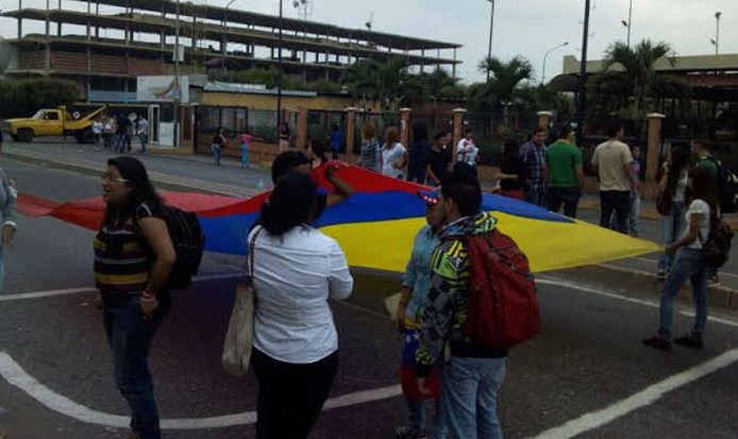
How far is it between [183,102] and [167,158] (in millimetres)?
11129

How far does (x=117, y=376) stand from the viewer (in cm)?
404

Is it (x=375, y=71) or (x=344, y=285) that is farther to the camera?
(x=375, y=71)

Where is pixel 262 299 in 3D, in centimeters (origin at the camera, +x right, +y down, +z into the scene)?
(-44, 33, 321)

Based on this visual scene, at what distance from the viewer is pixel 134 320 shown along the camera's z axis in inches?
154

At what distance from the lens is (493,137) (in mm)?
26281

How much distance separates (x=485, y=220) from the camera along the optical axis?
3426mm

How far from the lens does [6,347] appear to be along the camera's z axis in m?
6.21

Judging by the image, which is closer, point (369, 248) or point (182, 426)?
point (182, 426)

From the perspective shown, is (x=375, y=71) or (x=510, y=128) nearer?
(x=510, y=128)

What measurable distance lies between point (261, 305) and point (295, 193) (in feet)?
1.61

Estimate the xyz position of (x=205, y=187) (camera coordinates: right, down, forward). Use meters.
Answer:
(-3.87, -0.76, 18.52)

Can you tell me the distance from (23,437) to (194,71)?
6875 centimetres

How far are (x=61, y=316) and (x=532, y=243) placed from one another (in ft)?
14.1

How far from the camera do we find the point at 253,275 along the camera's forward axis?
321 cm

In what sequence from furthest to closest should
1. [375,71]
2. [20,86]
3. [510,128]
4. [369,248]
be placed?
[20,86], [375,71], [510,128], [369,248]

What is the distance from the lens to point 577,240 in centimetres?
671

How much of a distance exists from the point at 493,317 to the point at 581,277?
278 inches

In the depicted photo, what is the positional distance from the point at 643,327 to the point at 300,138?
2862 cm

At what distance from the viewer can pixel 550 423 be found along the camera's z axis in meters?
4.93

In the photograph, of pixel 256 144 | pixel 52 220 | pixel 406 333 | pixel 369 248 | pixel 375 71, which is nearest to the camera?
pixel 406 333

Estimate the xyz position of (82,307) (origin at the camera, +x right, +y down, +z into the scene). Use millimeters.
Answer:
(-2750, 847, 7484)

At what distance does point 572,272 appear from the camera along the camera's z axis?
400 inches
